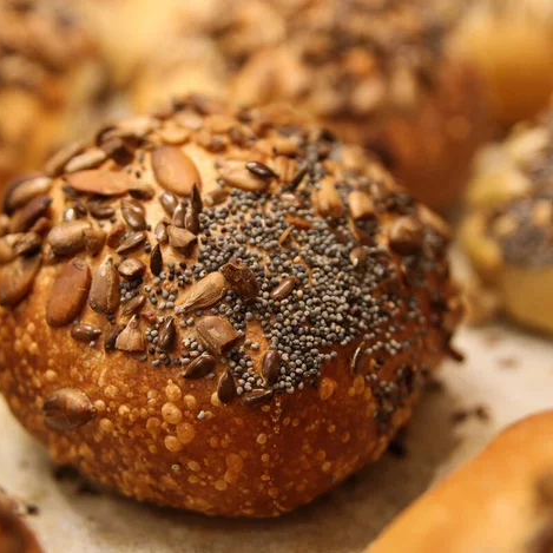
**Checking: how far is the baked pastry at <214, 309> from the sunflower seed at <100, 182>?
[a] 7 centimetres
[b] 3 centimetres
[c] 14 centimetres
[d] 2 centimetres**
b

